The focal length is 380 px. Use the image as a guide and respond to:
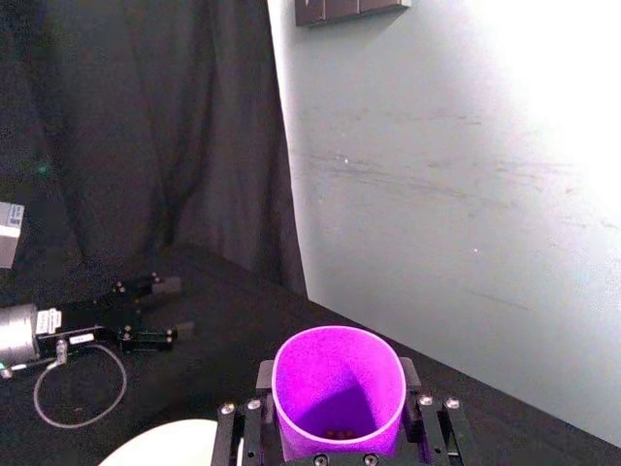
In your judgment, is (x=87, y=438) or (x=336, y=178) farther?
(x=336, y=178)

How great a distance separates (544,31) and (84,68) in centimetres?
79.3

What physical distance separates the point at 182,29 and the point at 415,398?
88.3cm

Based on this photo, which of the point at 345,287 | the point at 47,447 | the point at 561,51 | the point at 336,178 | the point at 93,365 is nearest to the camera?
the point at 47,447

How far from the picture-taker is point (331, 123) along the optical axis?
885 mm

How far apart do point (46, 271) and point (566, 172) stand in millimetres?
960

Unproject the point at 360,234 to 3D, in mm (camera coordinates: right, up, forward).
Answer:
(121, -2, 916)

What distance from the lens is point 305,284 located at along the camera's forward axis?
0.983 m

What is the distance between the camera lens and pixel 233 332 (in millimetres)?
579

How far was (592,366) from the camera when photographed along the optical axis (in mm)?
637

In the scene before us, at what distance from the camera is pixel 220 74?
2.852 feet

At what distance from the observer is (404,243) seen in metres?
0.833

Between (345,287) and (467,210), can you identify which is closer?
(467,210)

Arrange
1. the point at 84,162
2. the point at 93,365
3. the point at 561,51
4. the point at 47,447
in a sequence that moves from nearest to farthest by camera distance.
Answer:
the point at 47,447 → the point at 93,365 → the point at 561,51 → the point at 84,162

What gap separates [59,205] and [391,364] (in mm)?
807

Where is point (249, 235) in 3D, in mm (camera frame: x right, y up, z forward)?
(-157, -5, 1001)

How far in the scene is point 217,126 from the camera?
90.4 cm

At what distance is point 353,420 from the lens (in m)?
0.168

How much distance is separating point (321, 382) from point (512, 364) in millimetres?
717

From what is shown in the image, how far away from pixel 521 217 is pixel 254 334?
484 millimetres

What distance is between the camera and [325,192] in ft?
3.149

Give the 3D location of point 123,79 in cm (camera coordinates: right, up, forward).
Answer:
(-37.6, 31.3, 76.6)
